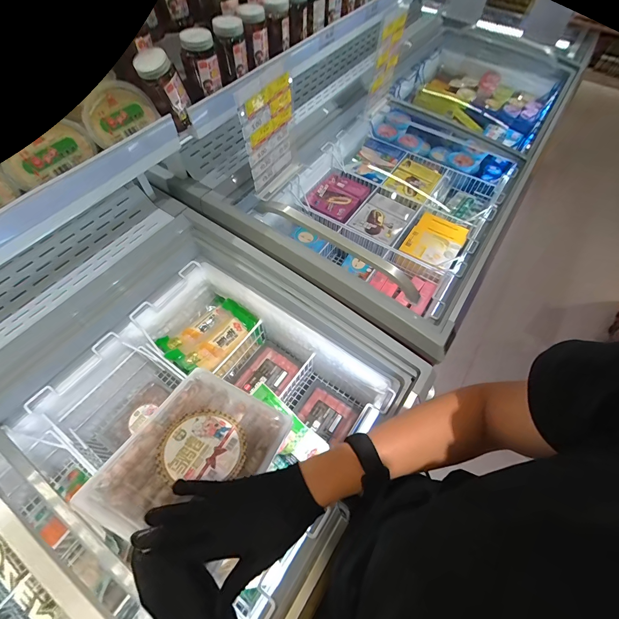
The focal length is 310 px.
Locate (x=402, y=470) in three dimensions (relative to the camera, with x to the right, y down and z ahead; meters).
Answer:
(0.109, 0.189, 0.367)

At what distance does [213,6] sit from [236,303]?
730 mm

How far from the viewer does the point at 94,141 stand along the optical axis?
1.882ft

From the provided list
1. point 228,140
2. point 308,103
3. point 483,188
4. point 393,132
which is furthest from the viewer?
point 393,132

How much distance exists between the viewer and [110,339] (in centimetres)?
79.4

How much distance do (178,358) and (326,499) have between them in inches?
26.30

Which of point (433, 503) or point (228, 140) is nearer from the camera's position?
point (433, 503)

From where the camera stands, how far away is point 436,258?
3.549ft

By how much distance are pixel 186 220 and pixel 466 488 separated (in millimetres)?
860

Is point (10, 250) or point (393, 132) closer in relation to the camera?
point (10, 250)

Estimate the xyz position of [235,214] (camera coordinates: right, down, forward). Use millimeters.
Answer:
(-208, -267, 881)

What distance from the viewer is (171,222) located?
0.856m

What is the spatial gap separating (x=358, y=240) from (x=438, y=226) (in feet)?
1.039

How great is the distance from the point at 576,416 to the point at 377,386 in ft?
1.849

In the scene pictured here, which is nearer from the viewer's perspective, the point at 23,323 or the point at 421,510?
the point at 421,510

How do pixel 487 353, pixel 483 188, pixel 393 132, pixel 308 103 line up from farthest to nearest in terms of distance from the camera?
pixel 487 353 > pixel 393 132 > pixel 483 188 > pixel 308 103

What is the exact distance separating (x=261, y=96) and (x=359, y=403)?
2.869 ft

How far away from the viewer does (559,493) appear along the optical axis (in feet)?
0.804

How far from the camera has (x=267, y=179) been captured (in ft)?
3.030

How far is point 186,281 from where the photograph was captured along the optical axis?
906 mm

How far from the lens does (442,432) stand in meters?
0.364

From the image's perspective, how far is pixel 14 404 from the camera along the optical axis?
0.692 m

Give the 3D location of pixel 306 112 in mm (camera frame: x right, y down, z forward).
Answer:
(-11, -740, 1176)
